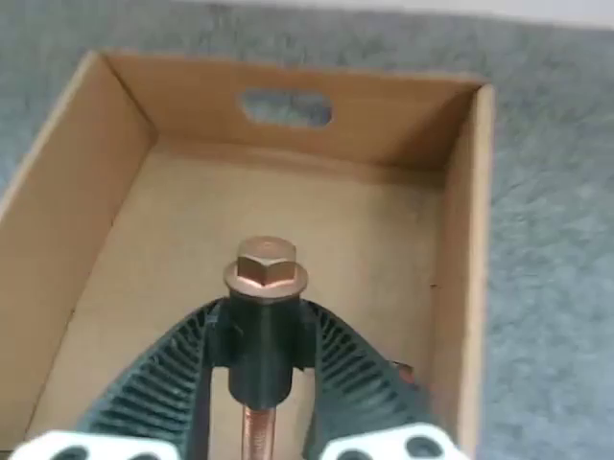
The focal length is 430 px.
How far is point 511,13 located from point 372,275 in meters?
0.183

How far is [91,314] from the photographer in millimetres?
235

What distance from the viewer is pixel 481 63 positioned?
0.256 metres

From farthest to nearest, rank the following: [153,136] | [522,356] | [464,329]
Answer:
[153,136], [522,356], [464,329]

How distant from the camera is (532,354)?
189mm

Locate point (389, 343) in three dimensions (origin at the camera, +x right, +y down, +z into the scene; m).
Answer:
(0.035, 0.053, 0.203)

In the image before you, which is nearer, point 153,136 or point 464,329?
point 464,329

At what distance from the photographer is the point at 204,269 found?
237 millimetres

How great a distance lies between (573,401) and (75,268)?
0.799ft

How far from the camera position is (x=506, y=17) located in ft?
0.864

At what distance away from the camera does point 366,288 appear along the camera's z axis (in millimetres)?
216

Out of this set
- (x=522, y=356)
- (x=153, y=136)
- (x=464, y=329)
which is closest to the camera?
(x=464, y=329)

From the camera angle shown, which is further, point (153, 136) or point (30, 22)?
point (30, 22)

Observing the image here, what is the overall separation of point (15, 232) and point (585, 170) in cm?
27.1

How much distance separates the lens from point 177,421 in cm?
8.3

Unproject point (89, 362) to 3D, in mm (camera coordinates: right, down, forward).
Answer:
(-115, 68, 223)

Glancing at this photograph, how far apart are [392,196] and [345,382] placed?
0.504 ft

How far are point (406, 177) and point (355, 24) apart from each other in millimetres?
128

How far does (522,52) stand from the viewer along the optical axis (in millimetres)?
254

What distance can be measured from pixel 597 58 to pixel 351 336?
0.240 metres

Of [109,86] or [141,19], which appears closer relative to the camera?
[109,86]

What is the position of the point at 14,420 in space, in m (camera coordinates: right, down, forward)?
(-0.139, 0.089, 0.200)

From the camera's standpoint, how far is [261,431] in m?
0.129
